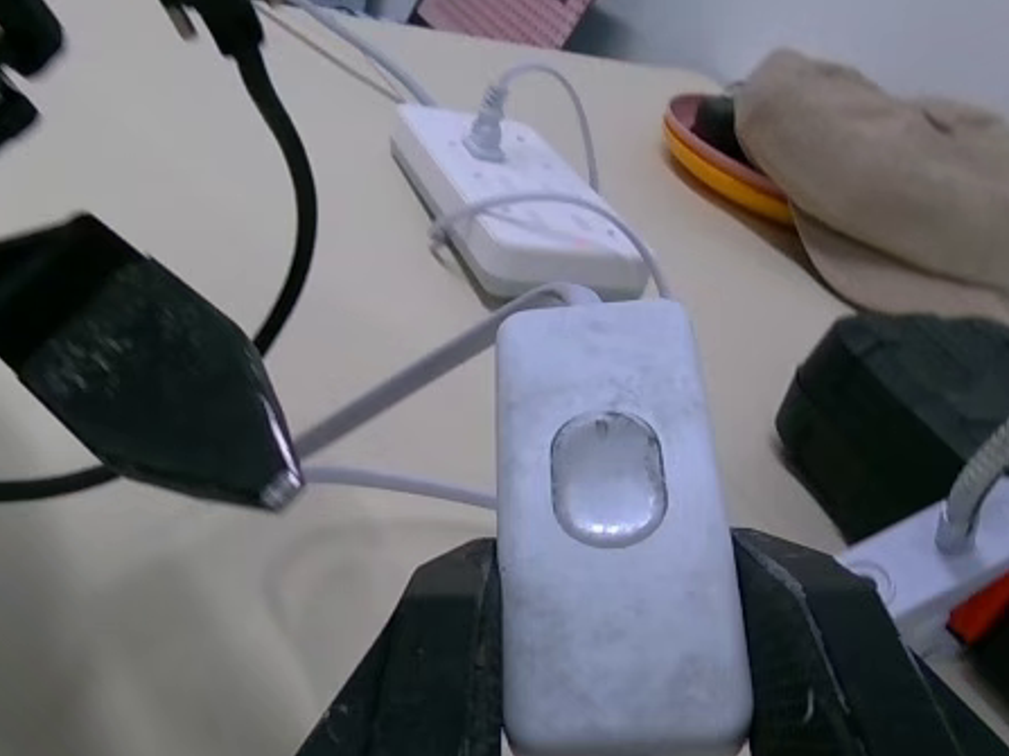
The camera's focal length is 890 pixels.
[INFO] distance from camera to the switch (millimeters): 91
[INFO] grip width for the switch (millimeters): 12
